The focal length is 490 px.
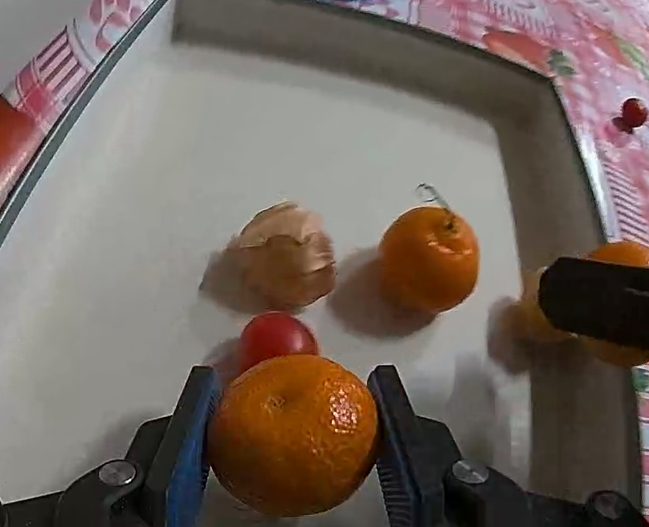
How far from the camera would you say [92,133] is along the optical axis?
16.5 centimetres

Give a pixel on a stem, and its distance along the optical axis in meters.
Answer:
[449,221], 0.153 meters

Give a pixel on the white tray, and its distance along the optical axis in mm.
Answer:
(367, 92), 235 mm

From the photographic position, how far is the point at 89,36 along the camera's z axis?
0.630 feet

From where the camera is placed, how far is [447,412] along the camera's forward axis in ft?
0.501

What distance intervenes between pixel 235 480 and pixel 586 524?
0.069 m

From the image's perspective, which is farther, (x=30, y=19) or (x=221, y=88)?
(x=30, y=19)

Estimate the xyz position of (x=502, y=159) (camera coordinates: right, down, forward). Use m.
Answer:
(0.090, -0.052, 0.230)

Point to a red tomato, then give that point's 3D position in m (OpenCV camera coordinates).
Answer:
(277, 340), at (-0.013, 0.021, 0.132)

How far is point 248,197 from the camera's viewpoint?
18.4cm

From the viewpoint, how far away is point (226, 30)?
0.229 m

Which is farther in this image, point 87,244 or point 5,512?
point 87,244

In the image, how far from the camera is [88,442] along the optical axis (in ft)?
0.404

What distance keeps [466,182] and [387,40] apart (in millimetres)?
84

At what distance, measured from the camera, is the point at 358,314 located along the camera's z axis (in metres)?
0.166

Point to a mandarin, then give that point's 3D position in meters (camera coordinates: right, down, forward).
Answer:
(294, 447), at (-0.005, 0.036, 0.089)

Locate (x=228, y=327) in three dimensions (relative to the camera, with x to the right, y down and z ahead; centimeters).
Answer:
(-3.1, 2.1, 15.3)

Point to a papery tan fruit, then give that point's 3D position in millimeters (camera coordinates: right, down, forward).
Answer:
(284, 257), at (-12, -2, 146)

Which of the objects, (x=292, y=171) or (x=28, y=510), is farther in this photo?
(x=292, y=171)

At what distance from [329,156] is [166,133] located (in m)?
0.070

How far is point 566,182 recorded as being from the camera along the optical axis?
0.667 ft

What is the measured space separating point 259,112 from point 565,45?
28.7 centimetres
